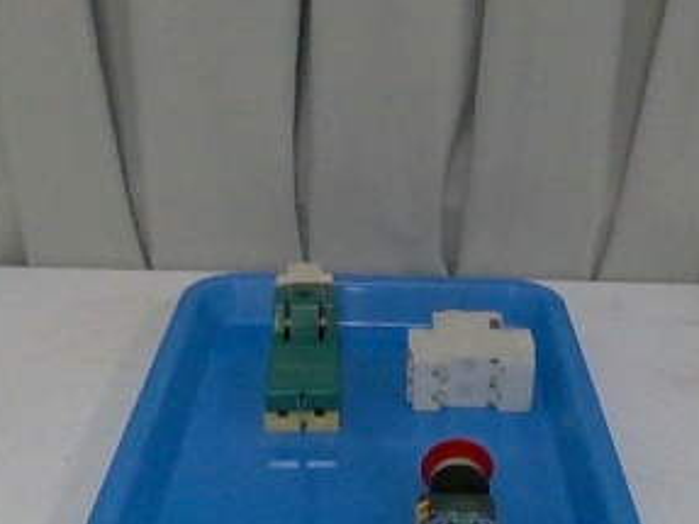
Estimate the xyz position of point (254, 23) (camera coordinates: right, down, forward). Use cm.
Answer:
(-6.2, -15.4, 65.5)

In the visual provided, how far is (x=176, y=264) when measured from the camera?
753mm

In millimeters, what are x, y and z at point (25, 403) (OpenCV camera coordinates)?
(-201, 88, 601)

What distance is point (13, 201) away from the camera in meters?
0.731

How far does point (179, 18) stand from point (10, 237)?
0.222 m

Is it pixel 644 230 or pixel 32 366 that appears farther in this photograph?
pixel 644 230

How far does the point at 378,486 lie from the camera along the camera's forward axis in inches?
20.79

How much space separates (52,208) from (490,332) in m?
0.339

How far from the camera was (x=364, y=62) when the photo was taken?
66.7cm

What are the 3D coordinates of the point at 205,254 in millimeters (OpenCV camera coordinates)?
(-109, -4, 748)

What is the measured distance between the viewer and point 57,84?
26.66 inches

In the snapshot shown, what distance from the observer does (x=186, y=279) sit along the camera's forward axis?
75.3cm

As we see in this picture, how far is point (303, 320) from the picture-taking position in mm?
622

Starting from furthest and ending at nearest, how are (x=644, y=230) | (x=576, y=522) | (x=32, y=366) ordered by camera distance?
(x=644, y=230)
(x=32, y=366)
(x=576, y=522)

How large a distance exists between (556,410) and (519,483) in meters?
0.066

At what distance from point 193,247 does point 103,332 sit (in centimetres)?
10.2

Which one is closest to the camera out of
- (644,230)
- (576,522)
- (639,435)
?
(576,522)

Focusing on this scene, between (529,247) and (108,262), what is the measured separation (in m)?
0.321

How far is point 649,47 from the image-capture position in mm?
669

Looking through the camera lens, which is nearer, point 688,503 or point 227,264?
point 688,503

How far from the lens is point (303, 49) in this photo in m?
0.677

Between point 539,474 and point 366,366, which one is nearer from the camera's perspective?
point 539,474

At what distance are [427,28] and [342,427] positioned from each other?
26.7 centimetres
